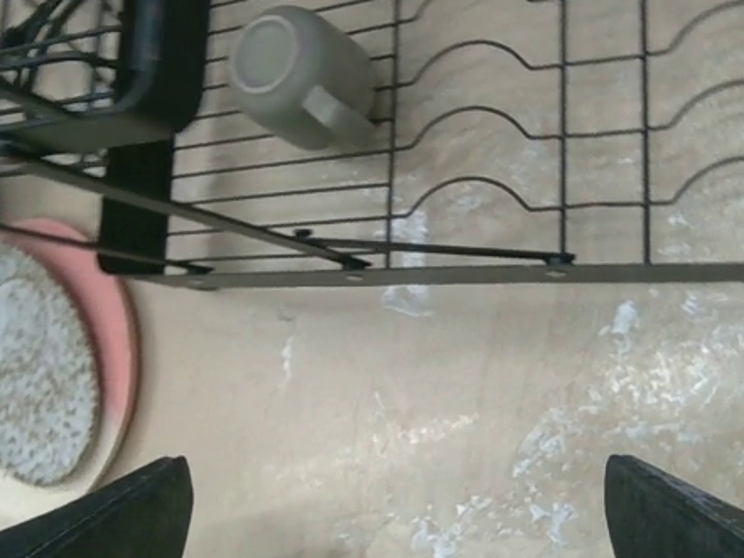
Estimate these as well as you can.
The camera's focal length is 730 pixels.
(1) A stop to keep the small grey mug at [299, 66] from being shoved away by the gripper should go on which side of the small grey mug at [299, 66], right or left, in the camera's view?
Solution: Left.
(2) If the small grey mug at [299, 66] slid a bit leftward in the camera's view, would the room between it and the gripper become smaller or larger?
Solution: Larger.
(3) To drop the grey speckled oval dish at [21, 349] out of the shot soonest, which way should the camera pan, left or right?
Solution: Right.
